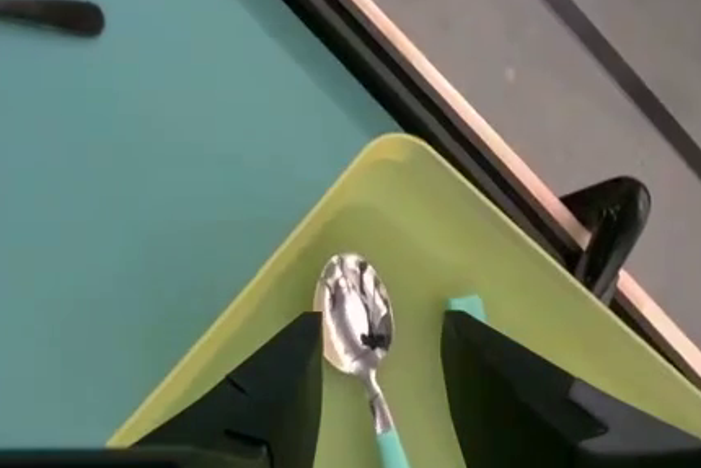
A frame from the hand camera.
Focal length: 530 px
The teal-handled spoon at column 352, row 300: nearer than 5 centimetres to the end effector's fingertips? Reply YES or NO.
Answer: NO
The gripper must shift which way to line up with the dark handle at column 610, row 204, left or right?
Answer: right
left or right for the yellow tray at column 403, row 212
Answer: right
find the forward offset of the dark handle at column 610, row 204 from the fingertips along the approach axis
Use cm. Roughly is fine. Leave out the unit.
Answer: 18
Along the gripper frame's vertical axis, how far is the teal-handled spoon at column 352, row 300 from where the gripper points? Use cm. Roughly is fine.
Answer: 4 down
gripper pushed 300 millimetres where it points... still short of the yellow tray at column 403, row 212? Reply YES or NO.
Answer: NO
